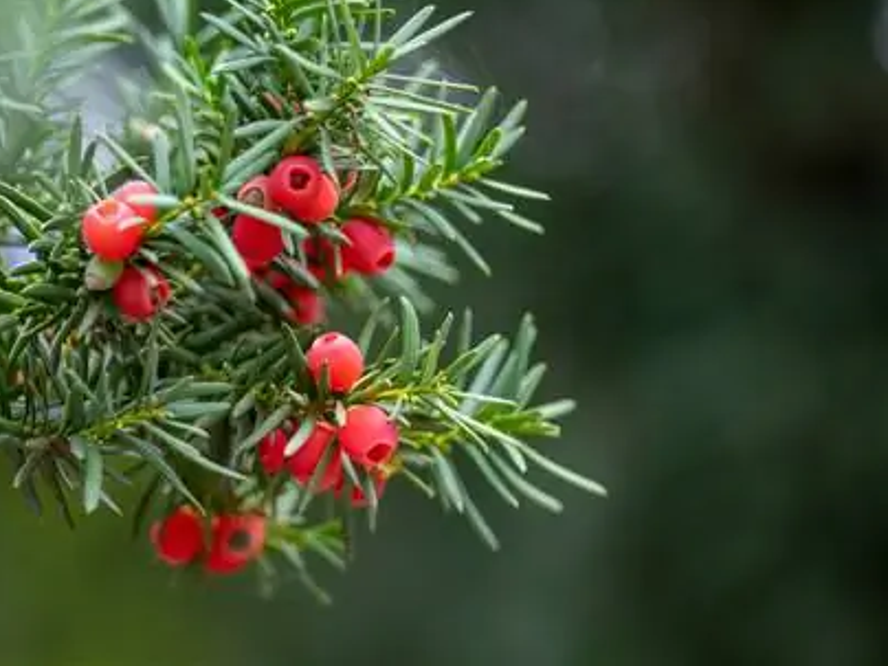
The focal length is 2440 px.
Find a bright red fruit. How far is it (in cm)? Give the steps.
Position in the image: (304, 190)
Edges: (275, 168), (333, 214)
Apparent size = sqrt((333 - 275)**2 + (214 - 168)**2) = 74 px
Real size ~ 1.1 cm
Depth = focal length * real size / apparent size = 2440 * 1.1 / 74 = 36.3 cm
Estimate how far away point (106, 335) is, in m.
0.39
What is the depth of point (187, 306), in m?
0.40
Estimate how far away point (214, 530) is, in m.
0.44
